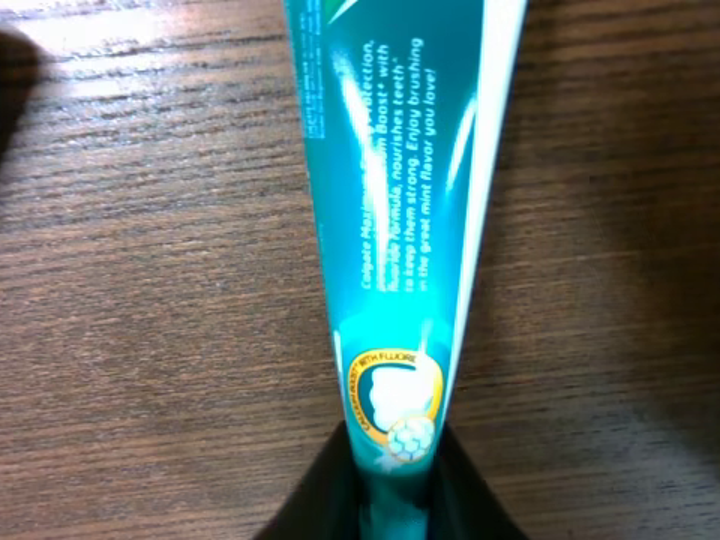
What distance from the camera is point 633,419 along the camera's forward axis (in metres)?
0.095

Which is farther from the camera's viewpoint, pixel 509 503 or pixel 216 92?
pixel 509 503

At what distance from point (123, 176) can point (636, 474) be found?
0.116 m

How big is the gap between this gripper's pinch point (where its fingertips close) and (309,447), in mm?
18

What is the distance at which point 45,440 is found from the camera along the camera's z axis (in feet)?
0.335

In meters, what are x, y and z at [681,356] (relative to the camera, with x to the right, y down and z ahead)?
(0.062, 0.017, 0.089)

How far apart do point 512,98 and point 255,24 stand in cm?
3.9

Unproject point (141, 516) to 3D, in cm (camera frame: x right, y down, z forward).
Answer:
(-4.7, 5.4, 10.9)

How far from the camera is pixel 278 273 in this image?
86mm

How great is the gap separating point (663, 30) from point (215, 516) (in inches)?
4.90

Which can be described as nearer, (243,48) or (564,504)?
(243,48)

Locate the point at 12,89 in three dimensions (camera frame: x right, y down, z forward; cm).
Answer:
(-5.1, -2.7, 7.6)

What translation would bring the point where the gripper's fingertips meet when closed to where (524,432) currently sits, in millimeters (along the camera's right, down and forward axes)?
(27, -1, 2)

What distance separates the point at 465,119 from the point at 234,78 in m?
0.037

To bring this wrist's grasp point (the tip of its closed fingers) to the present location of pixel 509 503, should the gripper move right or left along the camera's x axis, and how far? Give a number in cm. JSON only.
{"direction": "right", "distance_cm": 2.6}

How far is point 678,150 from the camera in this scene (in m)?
0.074

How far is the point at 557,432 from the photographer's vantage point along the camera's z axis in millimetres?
97

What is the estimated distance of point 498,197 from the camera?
0.079 metres

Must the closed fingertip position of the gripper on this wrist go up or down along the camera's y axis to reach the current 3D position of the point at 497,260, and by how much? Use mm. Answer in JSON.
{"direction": "up", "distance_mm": 36}

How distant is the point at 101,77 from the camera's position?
75 millimetres

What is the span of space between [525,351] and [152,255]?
0.069 m

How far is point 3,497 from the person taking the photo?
4.27 inches

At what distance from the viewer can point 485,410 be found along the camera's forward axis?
95 millimetres

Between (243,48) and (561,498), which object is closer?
(243,48)

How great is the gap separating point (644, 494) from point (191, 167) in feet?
0.375
